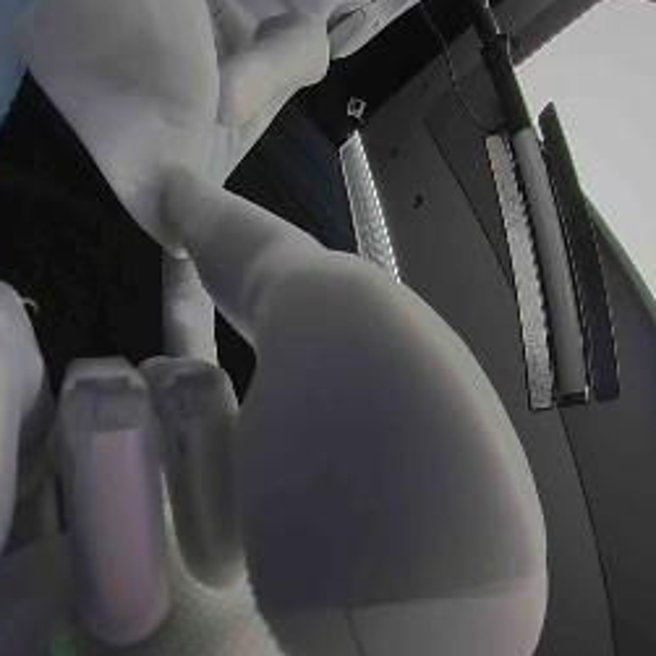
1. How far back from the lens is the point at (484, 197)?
187.8 cm
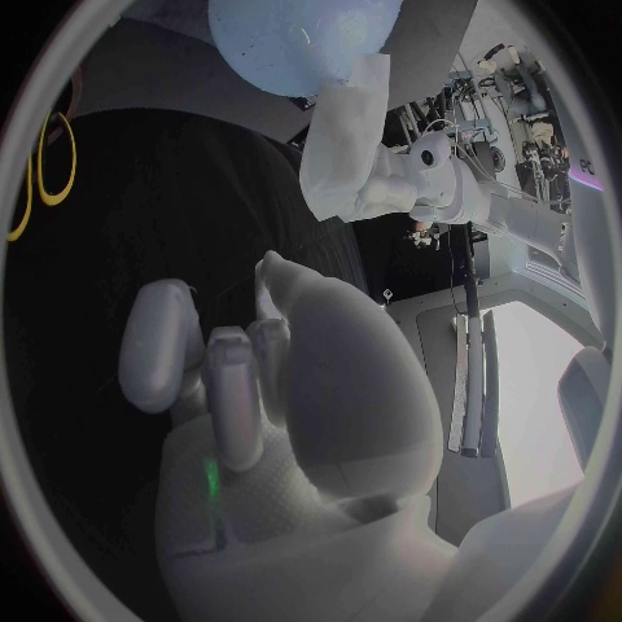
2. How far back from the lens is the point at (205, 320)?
49.3 cm
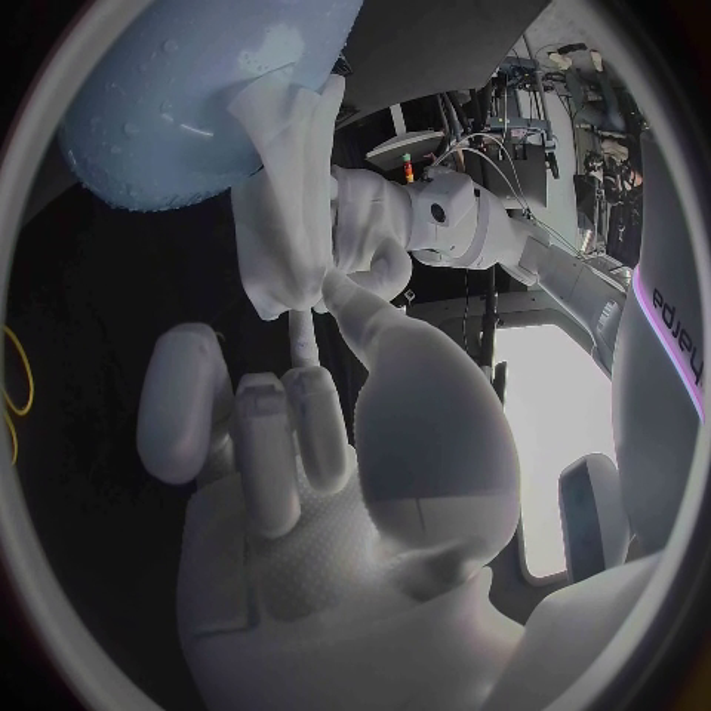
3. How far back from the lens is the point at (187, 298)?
46.0 cm
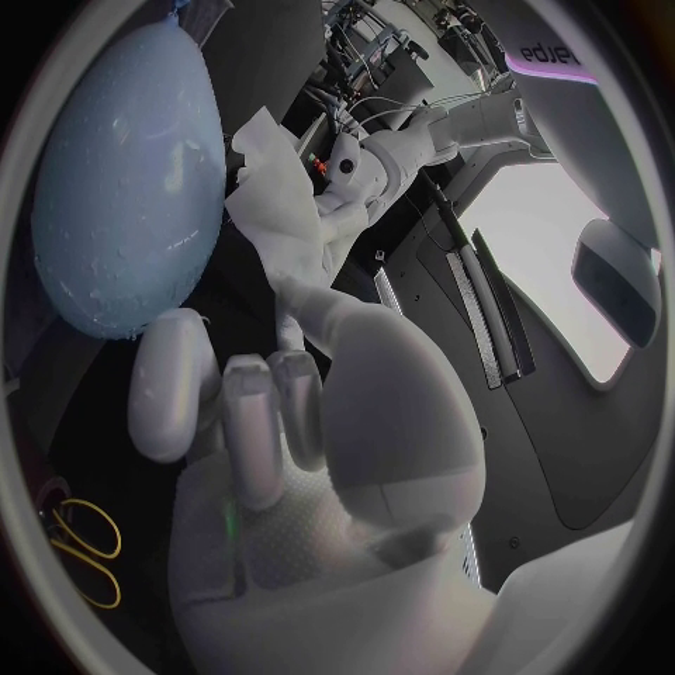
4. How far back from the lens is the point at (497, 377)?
37.9 cm
